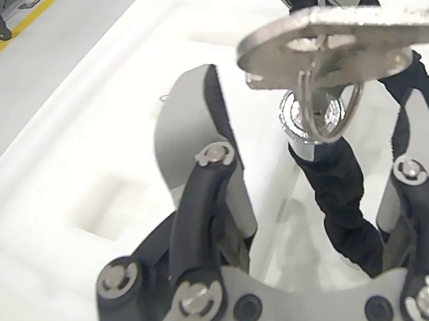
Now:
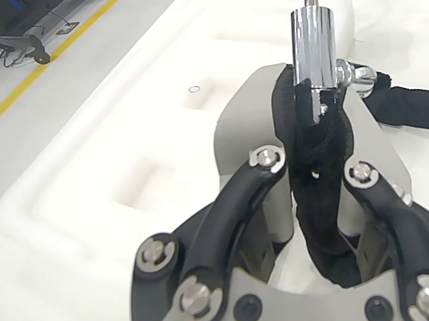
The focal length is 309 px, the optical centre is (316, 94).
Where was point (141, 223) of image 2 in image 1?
[107, 253]
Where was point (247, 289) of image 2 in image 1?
on the gripper
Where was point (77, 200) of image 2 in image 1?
[37, 224]
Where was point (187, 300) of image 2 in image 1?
on the gripper
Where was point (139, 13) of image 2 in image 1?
out of view
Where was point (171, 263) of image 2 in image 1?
on the gripper
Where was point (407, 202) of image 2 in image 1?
on the gripper
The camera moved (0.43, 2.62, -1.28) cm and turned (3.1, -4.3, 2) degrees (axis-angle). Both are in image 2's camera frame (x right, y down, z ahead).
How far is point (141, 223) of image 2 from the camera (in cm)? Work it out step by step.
In image 1: (107, 253)
Lens distortion: too large to triangulate
Estimated depth ≈ 19.4 cm
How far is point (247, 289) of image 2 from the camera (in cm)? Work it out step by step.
In image 1: it moves with the camera, so can't triangulate
Estimated depth ≈ 6.2 cm
